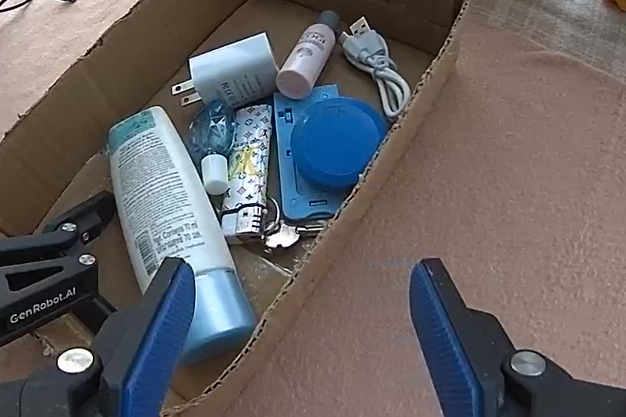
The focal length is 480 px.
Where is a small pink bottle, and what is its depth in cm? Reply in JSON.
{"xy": [311, 59], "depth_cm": 26.1}
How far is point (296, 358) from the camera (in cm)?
20.7
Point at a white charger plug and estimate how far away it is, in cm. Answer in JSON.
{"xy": [229, 75], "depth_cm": 25.8}
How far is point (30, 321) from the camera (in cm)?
15.7
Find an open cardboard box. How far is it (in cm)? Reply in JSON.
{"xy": [112, 40], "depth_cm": 26.0}
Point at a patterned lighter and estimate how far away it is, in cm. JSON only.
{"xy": [248, 176], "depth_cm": 24.3}
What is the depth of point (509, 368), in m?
0.072
